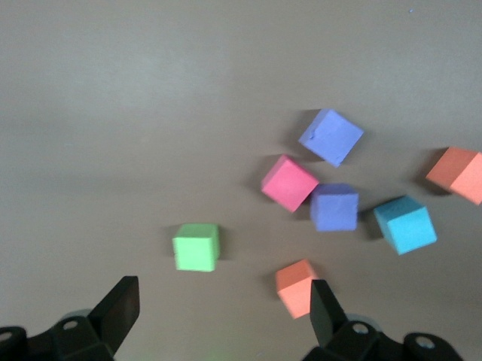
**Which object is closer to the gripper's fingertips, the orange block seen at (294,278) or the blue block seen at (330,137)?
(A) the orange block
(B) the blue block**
B

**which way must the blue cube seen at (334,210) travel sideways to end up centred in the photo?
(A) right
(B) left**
B

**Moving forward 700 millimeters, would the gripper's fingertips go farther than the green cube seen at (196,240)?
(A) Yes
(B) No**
A

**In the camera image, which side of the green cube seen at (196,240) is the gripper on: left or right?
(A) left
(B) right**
B

